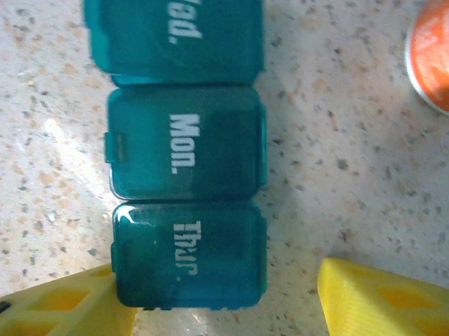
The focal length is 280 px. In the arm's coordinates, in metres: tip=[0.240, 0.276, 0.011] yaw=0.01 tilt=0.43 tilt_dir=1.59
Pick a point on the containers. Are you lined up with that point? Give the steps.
Containers: at (186, 210)
Spot straight below the gripper: (229, 272)
Offset right in the picture: about -0.011 m
Offset up in the picture: about 0.025 m
Picture right, in the arm's axes = (cos(yaw), sin(yaw)) = (cos(0.01), sin(0.01)) = (1.000, 0.010)
Picture up, in the arm's axes = (-sin(yaw), cos(yaw)) = (-0.010, 1.000)
Move = offset right * picture right + offset up * picture up = -0.011 * (1.000, 0.010) + 0.025 * (-0.010, 1.000) = (-0.011, 0.025) m
Goal = tip + move = (0.240, 0.276) + (-0.011, 0.025) = (0.229, 0.301) m
Length of the move = sqrt((-0.011)^2 + 0.025^2) = 0.027 m
Lined up (within 0.02 m)? 0.027 >= 0.02, so no
